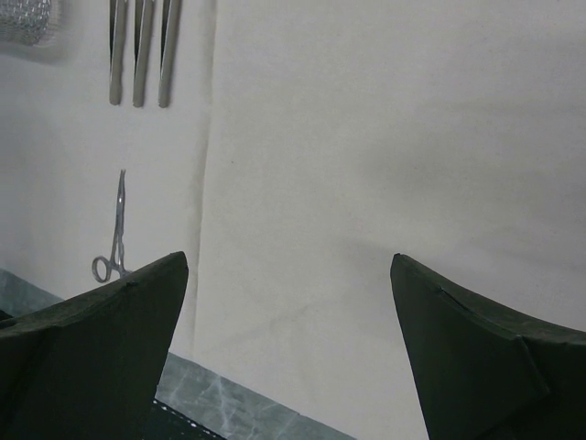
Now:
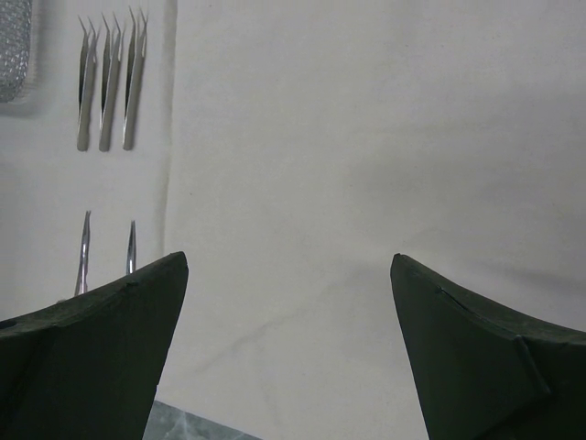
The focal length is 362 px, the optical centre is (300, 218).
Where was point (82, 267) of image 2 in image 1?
[118, 227]
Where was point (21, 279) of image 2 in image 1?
[58, 232]
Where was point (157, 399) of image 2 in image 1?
[193, 361]
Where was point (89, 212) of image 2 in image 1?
[124, 171]
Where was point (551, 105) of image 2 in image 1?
out of view
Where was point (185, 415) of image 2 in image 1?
[220, 379]
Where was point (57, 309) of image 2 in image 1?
on the gripper
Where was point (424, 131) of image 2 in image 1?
[515, 112]
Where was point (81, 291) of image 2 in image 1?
[117, 251]
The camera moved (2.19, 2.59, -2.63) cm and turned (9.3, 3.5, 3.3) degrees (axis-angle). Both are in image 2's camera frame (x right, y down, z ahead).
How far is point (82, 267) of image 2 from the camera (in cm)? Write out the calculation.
Same point in image 1: (118, 227)
Lens distortion: small
Without the rotation = (118, 227) rotated by (-9.3, -3.5, -3.3) degrees = (88, 300)
Shift in y = 300 − 267 = 33 px
Pixels from centre = 300 − 218 = 82 px
Depth = (focal length × move down − pixels from centre × move ahead) / shift = (362 × 2.59 − 82 × (-2.63)) / 33 = (937.58 − (-215.66)) / 33 = 1153.24 / 33 = 34.9 cm
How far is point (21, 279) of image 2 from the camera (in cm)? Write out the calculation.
Same point in image 1: (58, 232)
Lens distortion: small
Without the rotation = (58, 232) rotated by (-9.3, -3.5, -3.3) degrees = (21, 309)
Shift in y = 309 − 279 = 30 px
Pixels from centre = 309 − 218 = 91 px
Depth = (focal length × move down − pixels from centre × move ahead) / shift = (362 × 2.59 − 91 × (-2.63)) / 30 = (937.58 − (-239.33)) / 30 = 1176.91 / 30 = 39.2 cm
